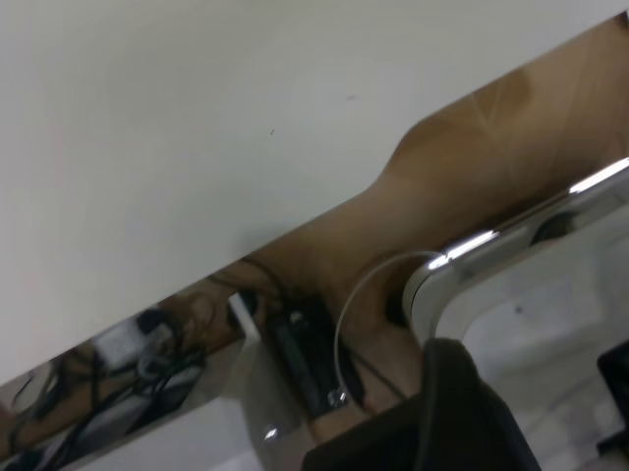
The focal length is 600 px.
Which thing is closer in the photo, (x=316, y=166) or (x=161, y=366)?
(x=316, y=166)

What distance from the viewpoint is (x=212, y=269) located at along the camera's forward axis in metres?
0.413

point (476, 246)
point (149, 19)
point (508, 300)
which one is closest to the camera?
point (149, 19)

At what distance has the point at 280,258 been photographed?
4.453 ft

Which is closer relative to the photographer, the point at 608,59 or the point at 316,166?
the point at 316,166

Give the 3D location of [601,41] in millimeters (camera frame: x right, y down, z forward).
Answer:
(637, -458, 1379)

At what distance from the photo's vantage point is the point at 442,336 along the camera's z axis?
777 mm

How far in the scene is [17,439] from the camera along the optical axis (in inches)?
54.21

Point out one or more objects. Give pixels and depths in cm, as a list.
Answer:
- power strip [310,363]: 130.6 cm

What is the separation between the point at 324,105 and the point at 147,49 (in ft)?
0.405

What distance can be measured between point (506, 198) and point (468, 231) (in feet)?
0.394

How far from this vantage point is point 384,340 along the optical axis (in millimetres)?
1373

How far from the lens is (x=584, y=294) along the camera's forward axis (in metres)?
0.777

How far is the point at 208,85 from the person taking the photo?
407 millimetres

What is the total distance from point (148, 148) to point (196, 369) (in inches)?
34.78

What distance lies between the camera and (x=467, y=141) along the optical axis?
4.599 ft

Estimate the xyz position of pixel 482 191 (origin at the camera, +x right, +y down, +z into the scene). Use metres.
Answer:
(0.374, -0.119, 1.404)

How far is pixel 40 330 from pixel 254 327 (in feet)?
2.938
